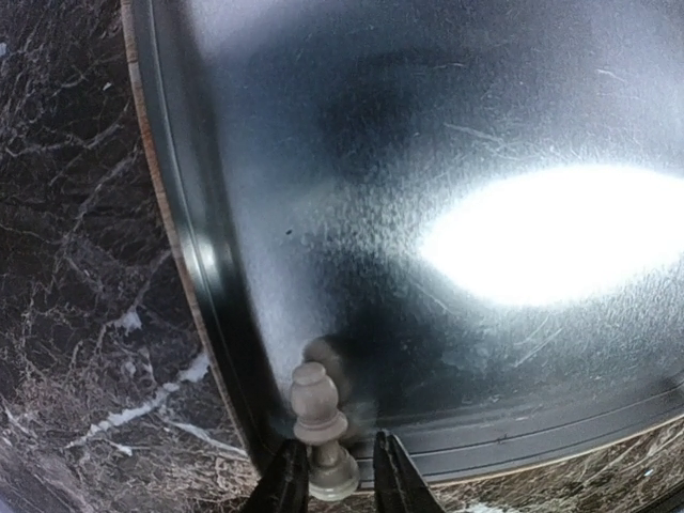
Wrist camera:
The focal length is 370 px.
Say the depth of pixel (435, 135).
around 75 millimetres
Relative to the camera, is pixel (61, 467) nearer than pixel (535, 237)? True or false?
false
Need depth of pixel (385, 271) from the camera.
around 86 millimetres
How far away does pixel (469, 158) sit from the point where this was shot?
around 75 millimetres
